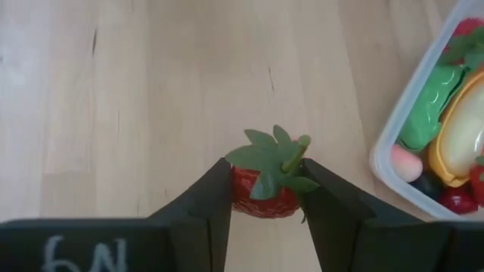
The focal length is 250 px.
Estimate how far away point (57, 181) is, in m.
0.212
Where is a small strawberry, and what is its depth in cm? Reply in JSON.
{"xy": [269, 185], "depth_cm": 9.3}
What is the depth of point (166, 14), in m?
0.245
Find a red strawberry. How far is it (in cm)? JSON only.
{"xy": [456, 199], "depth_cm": 18.0}
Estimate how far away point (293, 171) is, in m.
0.095
